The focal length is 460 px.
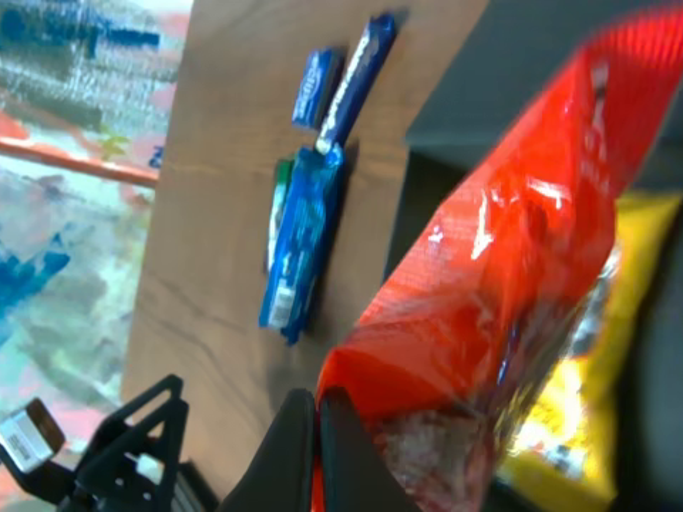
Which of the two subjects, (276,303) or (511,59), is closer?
(511,59)

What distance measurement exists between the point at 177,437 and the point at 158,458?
0.018 m

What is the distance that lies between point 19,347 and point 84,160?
44.6cm

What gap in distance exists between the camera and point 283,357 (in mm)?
463

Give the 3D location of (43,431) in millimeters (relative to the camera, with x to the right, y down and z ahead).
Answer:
(-217, 128, 320)

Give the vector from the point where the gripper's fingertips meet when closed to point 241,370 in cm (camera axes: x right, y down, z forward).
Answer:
(-10.9, 9.7, 42.9)

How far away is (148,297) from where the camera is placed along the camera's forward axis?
31.42 inches

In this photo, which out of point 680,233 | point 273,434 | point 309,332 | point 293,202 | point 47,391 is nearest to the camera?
point 273,434

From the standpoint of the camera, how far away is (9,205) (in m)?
0.910

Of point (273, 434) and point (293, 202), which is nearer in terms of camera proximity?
point (273, 434)

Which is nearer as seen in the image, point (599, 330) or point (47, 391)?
point (599, 330)

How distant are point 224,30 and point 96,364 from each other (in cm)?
85.0

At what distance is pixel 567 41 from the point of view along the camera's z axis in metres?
0.230

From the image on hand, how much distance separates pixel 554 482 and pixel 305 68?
44.3 cm

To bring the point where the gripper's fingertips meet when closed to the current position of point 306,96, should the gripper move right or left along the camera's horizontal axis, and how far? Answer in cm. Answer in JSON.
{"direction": "left", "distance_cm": 2.8}

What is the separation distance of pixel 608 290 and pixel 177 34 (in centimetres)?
109.3

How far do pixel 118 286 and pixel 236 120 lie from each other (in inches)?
26.49

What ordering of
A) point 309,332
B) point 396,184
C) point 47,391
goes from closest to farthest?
point 396,184 < point 309,332 < point 47,391

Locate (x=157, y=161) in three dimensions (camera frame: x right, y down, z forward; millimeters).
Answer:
(-445, -228, 1082)

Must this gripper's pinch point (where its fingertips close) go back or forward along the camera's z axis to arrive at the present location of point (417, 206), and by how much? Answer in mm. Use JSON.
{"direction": "forward", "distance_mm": 176}

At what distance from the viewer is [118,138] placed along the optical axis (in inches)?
40.10

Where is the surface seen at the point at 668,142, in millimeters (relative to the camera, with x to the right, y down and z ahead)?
(126, -44, 186)

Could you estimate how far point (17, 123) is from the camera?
2.915 ft

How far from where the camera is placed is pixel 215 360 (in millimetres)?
576

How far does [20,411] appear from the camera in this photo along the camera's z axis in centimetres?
31.4

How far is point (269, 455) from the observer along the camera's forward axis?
0.068 m

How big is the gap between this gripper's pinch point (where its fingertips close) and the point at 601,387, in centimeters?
19.1
